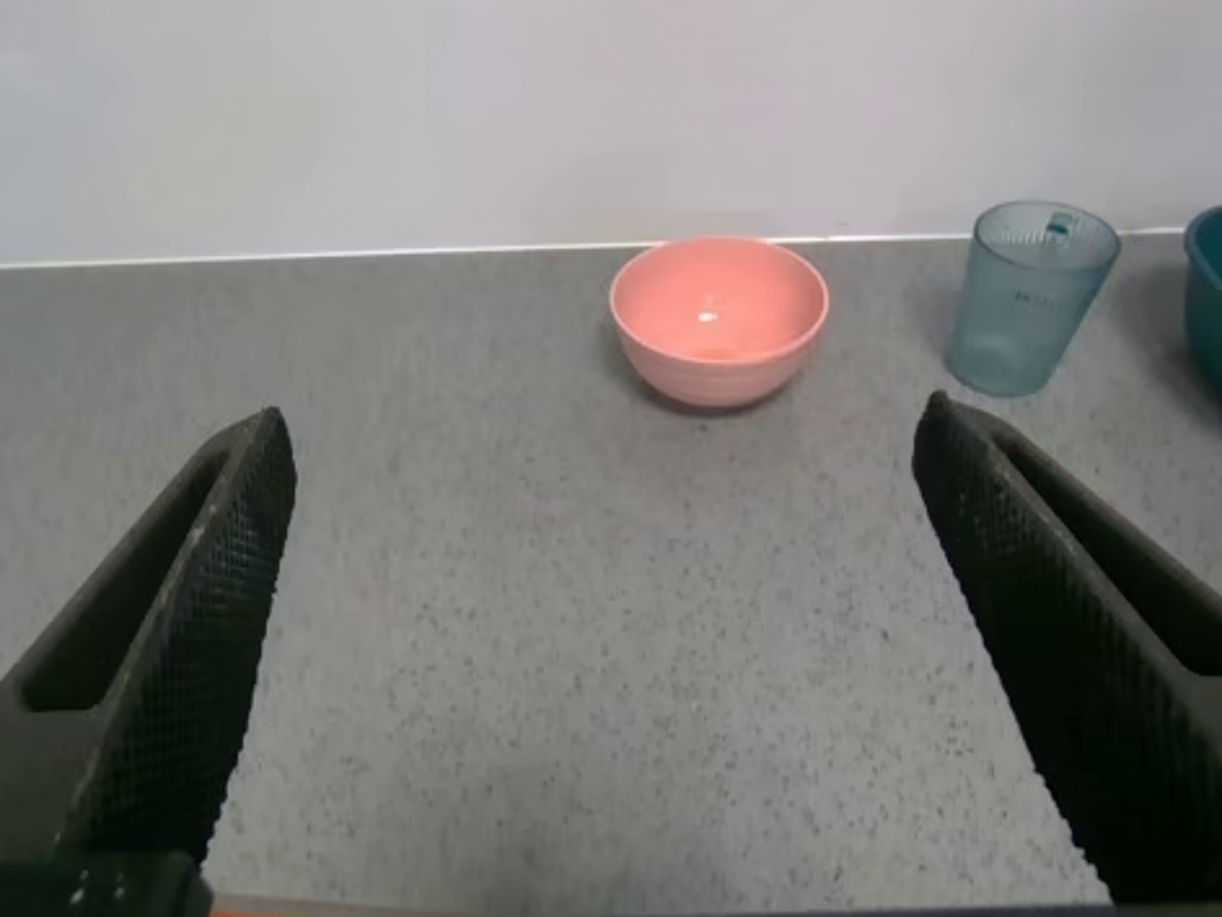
[request] Let's figure out how wide the pink bowl is. [cm] No need to be exact.
[reply] ~14 cm
